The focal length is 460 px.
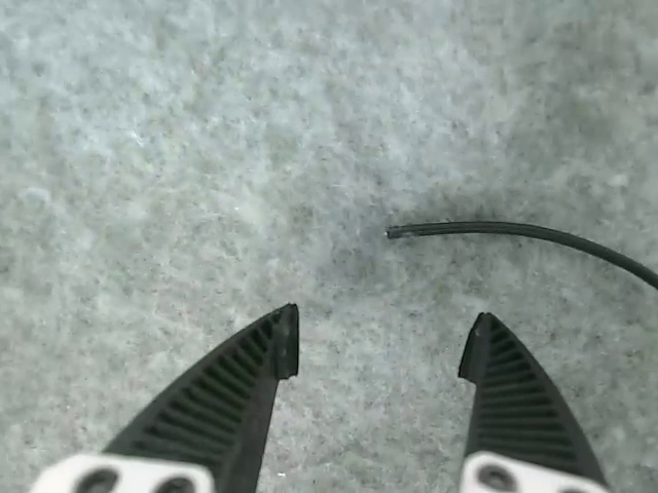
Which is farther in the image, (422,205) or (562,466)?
(422,205)

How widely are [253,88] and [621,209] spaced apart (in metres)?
0.128

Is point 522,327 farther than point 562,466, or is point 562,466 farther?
point 522,327

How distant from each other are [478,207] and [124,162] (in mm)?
116

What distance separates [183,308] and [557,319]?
127 millimetres

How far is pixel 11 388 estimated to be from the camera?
0.511ft

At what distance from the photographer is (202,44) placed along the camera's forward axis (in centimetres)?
14.7

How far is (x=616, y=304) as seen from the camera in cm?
16.0

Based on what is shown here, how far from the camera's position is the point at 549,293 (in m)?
0.159

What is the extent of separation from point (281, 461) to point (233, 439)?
0.088 m

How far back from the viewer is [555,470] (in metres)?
0.077

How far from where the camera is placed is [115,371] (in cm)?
15.6

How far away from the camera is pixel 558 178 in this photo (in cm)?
15.5

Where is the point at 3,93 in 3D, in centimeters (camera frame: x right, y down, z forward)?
(-10.6, -4.8, 14.6)

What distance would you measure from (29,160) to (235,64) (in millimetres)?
73

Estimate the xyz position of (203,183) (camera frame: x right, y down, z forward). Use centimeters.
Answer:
(-4.4, -2.1, 15.1)

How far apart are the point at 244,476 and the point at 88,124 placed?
0.120 metres

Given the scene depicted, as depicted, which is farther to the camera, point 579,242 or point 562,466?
point 579,242

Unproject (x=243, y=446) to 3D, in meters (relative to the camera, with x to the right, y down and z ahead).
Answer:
(-0.017, 0.036, 0.084)

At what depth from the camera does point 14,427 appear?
0.157 metres

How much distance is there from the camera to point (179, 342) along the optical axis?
0.156 meters
